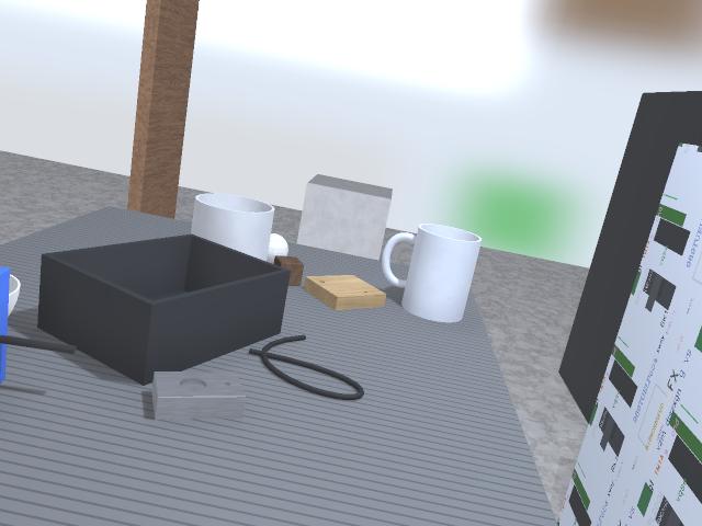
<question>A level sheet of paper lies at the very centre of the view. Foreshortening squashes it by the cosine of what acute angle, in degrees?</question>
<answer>approx. 75 deg</answer>
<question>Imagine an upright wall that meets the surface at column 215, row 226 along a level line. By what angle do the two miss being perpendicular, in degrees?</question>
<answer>approx. 90 deg</answer>
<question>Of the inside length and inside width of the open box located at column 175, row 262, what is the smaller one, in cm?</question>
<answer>approx. 12 centimeters</answer>
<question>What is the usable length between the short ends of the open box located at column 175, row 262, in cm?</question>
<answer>approx. 16 centimeters</answer>
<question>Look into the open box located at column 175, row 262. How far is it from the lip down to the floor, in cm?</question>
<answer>approx. 6 centimeters</answer>
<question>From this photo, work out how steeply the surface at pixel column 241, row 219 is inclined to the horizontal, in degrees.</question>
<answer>approx. 90 deg</answer>
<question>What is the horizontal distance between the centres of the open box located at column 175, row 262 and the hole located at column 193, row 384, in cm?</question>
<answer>approx. 14 centimeters</answer>
